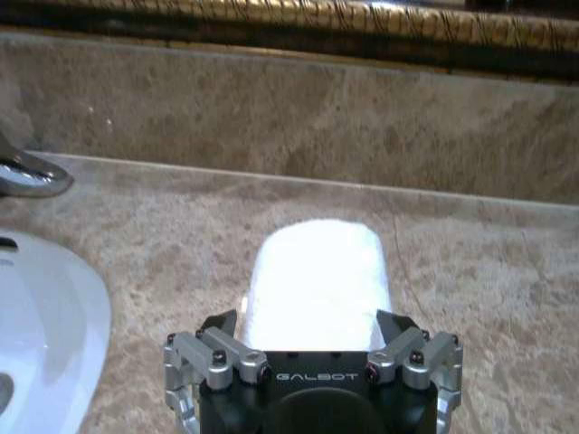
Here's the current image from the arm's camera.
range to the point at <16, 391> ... 0.261 m
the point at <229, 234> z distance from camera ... 0.336 m
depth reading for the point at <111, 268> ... 0.297 m
